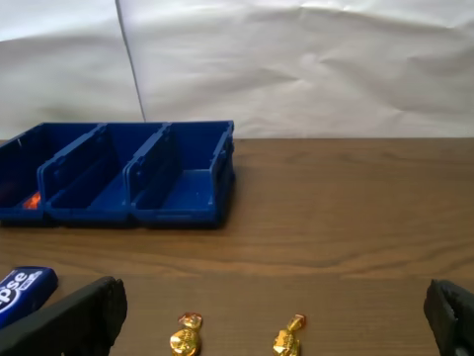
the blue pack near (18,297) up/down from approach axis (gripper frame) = down 5.5 inches
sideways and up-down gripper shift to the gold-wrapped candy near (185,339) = left 3.1 inches, then down 6.4 inches
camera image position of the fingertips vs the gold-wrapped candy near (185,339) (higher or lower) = higher
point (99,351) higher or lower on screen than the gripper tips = lower
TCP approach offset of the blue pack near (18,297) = 4.4 inches
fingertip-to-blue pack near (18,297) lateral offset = left 8.7 inches
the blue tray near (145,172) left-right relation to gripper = left
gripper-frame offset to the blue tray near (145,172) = left 6.3 inches, then down 3.7 inches, then forward 10.1 inches
